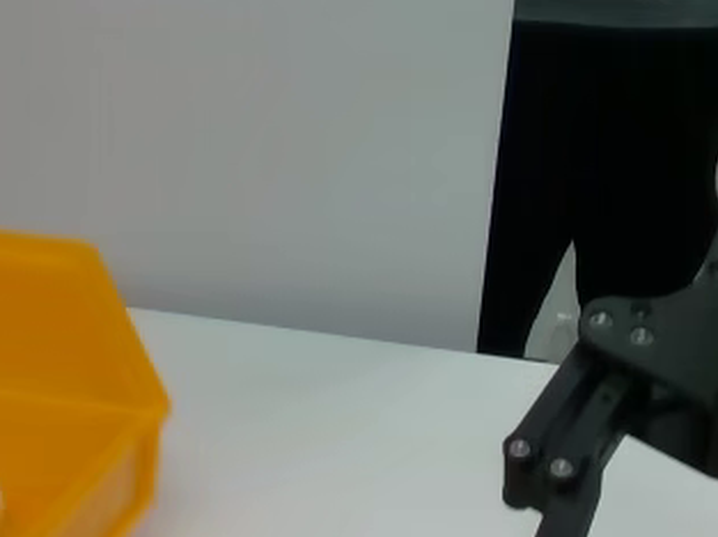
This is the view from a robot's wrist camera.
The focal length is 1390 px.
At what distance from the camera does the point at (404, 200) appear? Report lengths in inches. 32.9 inches
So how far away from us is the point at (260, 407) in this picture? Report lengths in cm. 69.9 centimeters
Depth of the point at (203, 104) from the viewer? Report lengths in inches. 32.8 inches
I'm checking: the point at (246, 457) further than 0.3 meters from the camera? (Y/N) Y
